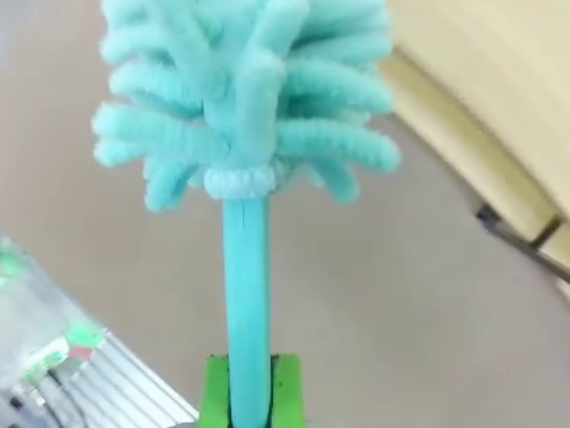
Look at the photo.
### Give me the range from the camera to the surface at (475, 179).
350 millimeters.

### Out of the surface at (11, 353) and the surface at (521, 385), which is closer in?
The surface at (521, 385).

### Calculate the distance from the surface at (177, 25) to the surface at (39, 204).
561 millimeters.

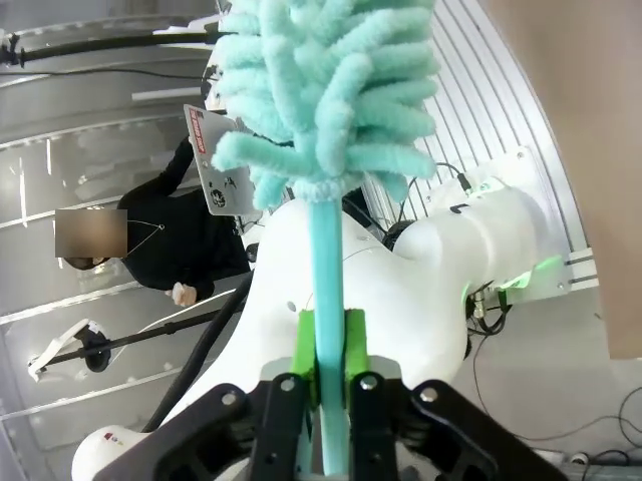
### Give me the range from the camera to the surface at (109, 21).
2564 millimeters.

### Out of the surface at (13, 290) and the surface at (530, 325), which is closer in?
The surface at (530, 325).

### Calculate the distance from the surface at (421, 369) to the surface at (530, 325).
1211 millimeters.

